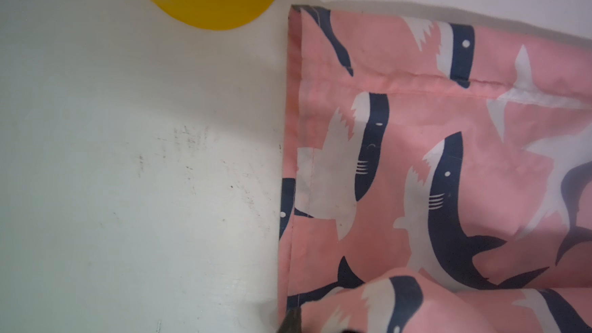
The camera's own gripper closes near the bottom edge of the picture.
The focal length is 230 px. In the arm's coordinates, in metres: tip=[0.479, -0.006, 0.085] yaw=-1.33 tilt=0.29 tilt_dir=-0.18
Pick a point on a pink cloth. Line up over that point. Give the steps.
Pink cloth: at (439, 201)
Where the gripper would land: (310, 242)
Gap right in the picture ≈ 0.096 m
Gap up in the picture ≈ 0.026 m
Picture right, in the arm's axes = (cos(yaw), sin(yaw)) = (cos(-1.33), sin(-1.33)) = (0.238, -0.971)
Picture up, in the arm's axes = (-sin(yaw), cos(yaw)) = (0.971, 0.238)
Move = gap right * picture right + gap up * picture up = 0.096 * (0.238, -0.971) + 0.026 * (0.971, 0.238) = (0.048, -0.087) m
Goal = tip + move = (0.479, -0.006) + (0.048, -0.087) = (0.527, -0.093) m
Distance to move = sqrt(0.048^2 + (-0.087)^2) = 0.099 m
Already lined up (within 0.02 m)? 0.099 >= 0.02, so no
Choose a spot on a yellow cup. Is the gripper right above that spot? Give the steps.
Yellow cup: at (210, 7)
Where the gripper would land: (310, 242)
Gap right in the picture ≈ -0.052 m
Gap up in the picture ≈ 0.132 m
Picture right, in the arm's axes = (cos(yaw), sin(yaw)) = (cos(-1.33), sin(-1.33)) = (0.238, -0.971)
Picture up, in the arm's axes = (-sin(yaw), cos(yaw)) = (0.971, 0.238)
Move = gap right * picture right + gap up * picture up = -0.052 * (0.238, -0.971) + 0.132 * (0.971, 0.238) = (0.116, 0.082) m
Goal = tip + move = (0.479, -0.006) + (0.116, 0.082) = (0.595, 0.076) m
Distance to move = sqrt(0.116^2 + 0.082^2) = 0.142 m
Lined up (within 0.02 m)? 0.142 >= 0.02, so no
